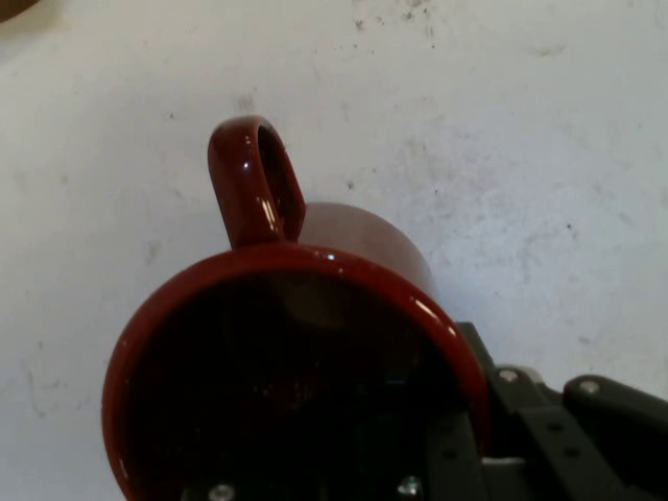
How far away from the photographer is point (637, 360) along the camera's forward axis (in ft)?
0.784

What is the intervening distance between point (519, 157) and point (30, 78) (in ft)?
0.721

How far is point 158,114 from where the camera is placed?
0.280 meters

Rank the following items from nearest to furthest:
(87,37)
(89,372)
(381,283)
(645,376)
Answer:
(381,283)
(645,376)
(89,372)
(87,37)

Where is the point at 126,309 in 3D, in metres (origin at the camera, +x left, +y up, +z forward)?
(0.087, -0.025, 0.265)

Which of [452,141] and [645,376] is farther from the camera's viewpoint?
[452,141]

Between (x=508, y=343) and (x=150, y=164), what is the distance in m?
0.167

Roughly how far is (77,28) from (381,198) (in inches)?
6.39

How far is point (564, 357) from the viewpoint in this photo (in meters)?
0.242

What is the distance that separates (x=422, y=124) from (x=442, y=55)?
0.104ft

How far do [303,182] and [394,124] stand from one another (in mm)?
45

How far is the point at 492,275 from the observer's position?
250mm

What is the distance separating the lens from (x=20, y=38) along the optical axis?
29.5 cm

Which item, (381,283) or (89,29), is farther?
(89,29)

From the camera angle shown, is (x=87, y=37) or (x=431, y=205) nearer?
(x=431, y=205)

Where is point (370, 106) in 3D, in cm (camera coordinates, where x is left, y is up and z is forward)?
(-1.5, 6.1, 26.9)

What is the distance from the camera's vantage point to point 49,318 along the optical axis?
0.268 m

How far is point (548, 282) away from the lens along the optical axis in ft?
0.812

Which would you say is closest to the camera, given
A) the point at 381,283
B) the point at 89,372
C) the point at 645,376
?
the point at 381,283

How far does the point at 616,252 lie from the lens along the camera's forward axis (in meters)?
0.247

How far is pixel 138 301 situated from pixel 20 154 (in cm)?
8.8

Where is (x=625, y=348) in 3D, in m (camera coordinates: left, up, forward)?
(-0.110, -0.037, 0.240)

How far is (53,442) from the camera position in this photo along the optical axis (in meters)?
0.258
